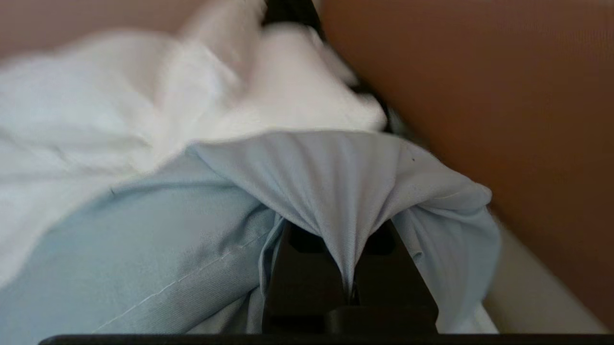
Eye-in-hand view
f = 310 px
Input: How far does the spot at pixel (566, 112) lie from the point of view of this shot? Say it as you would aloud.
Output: Three hundred forty-four millimetres
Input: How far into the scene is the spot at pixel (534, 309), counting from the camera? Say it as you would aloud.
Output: Four hundred millimetres
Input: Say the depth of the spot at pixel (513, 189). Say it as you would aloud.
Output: Four hundred forty millimetres
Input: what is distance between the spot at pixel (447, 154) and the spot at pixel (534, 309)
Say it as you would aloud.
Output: Two hundred eighty-six millimetres
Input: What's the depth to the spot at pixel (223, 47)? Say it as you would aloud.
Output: Six hundred twenty-three millimetres
